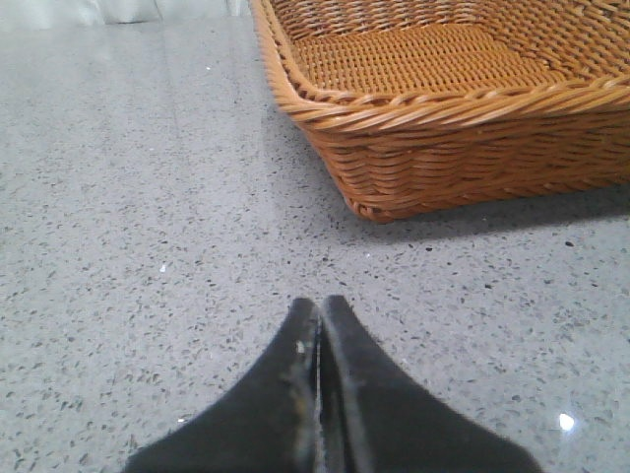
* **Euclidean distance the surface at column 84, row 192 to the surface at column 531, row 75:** 295 millimeters.
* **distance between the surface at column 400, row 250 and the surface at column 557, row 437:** 90 millimeters.
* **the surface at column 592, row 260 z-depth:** 199 millimeters.
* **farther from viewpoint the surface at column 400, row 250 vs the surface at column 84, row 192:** The surface at column 84, row 192.
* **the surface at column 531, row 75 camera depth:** 337 millimeters.
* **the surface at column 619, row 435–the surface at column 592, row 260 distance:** 79 millimeters.
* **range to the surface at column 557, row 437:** 139 millimeters.
